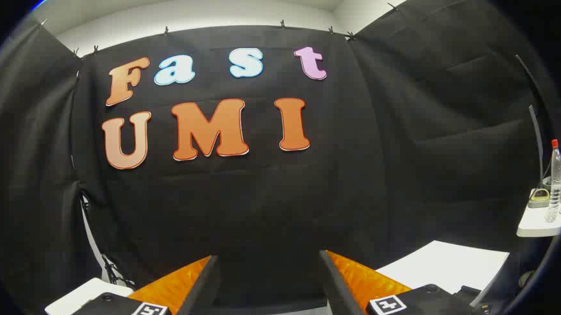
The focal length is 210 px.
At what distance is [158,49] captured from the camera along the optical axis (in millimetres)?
1101

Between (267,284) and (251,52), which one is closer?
(267,284)

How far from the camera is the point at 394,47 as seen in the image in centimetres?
105.6

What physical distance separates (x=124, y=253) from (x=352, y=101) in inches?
76.22

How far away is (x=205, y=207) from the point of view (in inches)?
40.63

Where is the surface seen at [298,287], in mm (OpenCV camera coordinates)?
(132, 934, 1094)

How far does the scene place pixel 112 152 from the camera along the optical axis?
3.168 ft

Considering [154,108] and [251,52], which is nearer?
[154,108]

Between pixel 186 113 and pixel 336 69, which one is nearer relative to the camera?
pixel 186 113

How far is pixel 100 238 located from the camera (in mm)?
947

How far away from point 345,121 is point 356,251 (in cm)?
91.2

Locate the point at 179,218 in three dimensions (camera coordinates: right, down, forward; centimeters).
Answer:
(-54.7, 37.4, 101.1)

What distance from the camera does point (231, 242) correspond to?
1.041m

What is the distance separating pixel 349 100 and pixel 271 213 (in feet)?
2.993

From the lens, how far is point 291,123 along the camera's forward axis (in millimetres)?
1170

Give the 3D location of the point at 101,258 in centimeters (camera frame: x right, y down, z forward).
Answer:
(-125.3, 78.3, 89.9)

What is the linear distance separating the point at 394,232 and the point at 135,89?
1895mm

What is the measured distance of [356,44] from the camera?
133.4 centimetres

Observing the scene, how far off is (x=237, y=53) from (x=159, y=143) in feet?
2.647

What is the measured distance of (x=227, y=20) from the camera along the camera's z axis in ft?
4.290

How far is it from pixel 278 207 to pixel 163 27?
1.753 m
